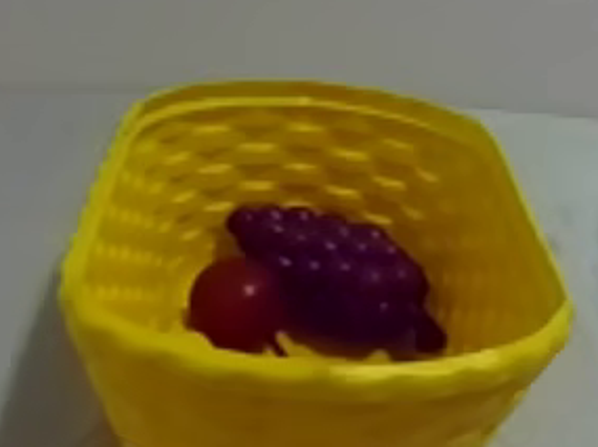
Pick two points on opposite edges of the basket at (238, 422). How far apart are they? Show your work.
Real size: about 18.5 cm
Edges: (67, 327), (559, 271)
Size in the image = sqrt((559 - 67)^2 + (327 - 271)^2) = 495 px
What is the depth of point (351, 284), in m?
0.396
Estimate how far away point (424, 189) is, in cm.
42.2
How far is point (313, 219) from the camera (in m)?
0.426
